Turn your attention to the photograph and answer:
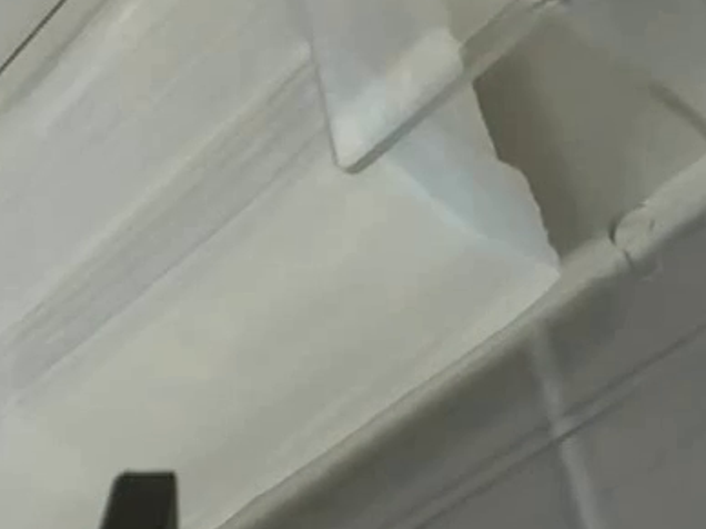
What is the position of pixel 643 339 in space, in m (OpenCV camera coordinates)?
(0.076, 0.020, 0.356)

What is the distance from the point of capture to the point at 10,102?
0.412 metres

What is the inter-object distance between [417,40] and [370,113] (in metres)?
0.071

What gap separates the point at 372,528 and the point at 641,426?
0.095 m

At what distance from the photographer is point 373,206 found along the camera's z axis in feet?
0.970

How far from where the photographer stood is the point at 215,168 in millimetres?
310

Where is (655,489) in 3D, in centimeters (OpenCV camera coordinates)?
(7.7, 5.8, 34.0)

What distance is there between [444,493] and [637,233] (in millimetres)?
95

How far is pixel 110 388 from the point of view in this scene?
0.327 metres

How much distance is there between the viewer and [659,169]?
1.200ft

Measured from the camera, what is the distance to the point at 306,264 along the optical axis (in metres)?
0.304

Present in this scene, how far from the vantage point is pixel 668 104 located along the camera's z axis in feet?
1.200

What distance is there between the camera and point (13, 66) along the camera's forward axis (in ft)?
1.345

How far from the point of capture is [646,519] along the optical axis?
0.339m

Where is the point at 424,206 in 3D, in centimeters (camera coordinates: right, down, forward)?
(1.6, -1.3, 30.0)
